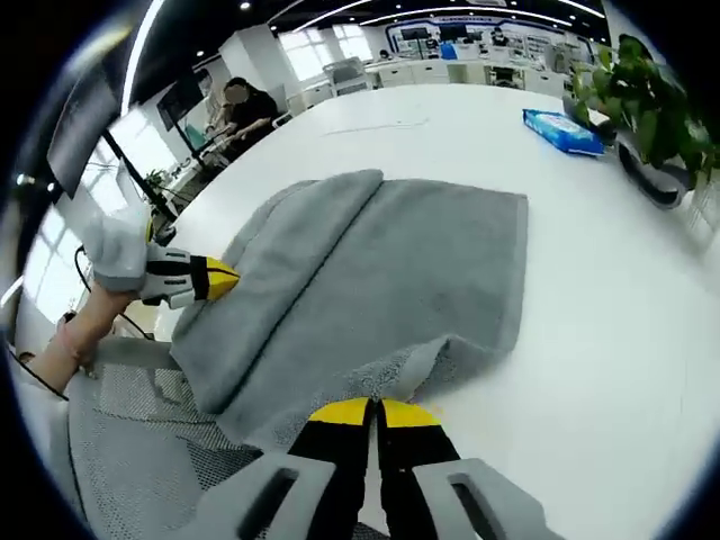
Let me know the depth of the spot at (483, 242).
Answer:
20.2 cm
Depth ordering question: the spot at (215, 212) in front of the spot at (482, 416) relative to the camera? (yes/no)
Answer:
no
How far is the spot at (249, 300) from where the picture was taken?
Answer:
23.0 cm
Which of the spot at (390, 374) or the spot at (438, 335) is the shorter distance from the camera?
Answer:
the spot at (390, 374)
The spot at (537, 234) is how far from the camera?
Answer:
19.0 cm
